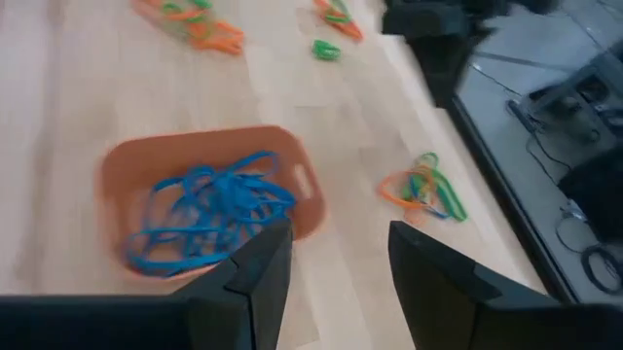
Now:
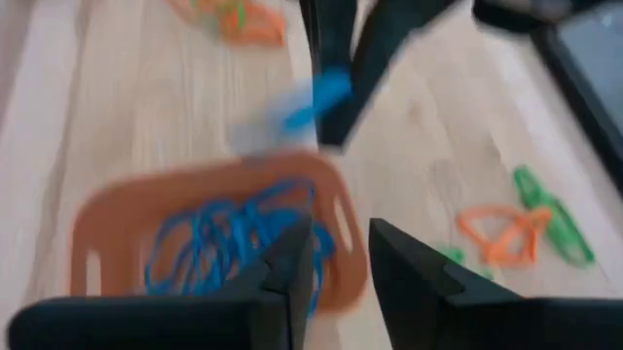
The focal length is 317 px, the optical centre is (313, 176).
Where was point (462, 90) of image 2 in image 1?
[378, 100]
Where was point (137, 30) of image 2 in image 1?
[112, 31]
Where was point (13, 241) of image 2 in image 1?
[6, 200]
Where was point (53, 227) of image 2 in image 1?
[46, 189]
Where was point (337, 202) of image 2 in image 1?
[297, 166]
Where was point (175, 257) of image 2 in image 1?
[165, 211]
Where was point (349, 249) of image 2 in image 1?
[308, 198]
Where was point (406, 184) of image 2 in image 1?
[342, 163]
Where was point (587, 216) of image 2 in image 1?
[463, 187]
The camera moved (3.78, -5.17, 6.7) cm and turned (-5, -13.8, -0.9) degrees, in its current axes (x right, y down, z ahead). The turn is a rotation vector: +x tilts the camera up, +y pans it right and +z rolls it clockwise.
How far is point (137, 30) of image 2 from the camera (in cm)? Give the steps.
Same point in image 1: (112, 31)
Lens distortion: small
Corrected for the turn = (112, 31) rotated by (5, 13.8, 0.9) degrees = (203, 12)
Parallax in x = 203 - 137 = 66 px
Pixels from centre = 203 - 313 = -110 px
Depth = (focal length * move right - pixels from centre * move ahead) / parallax = (317 * 3.78 - (-110) * 6.7) / 66 = (1198.26 - (-737)) / 66 = 1935.26 / 66 = 29.3 cm
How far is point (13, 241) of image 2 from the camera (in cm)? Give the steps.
Same point in image 1: (6, 200)
Lens distortion: small
Corrected for the turn = (6, 200) rotated by (5, 13.8, 0.9) degrees = (128, 167)
Parallax in x = 128 - 13 = 115 px
Pixels from centre = 128 - 313 = -185 px
Depth = (focal length * move right - pixels from centre * move ahead) / parallax = (317 * 3.78 - (-185) * 6.7) / 115 = (1198.26 - (-1239.5)) / 115 = 2437.76 / 115 = 21.2 cm
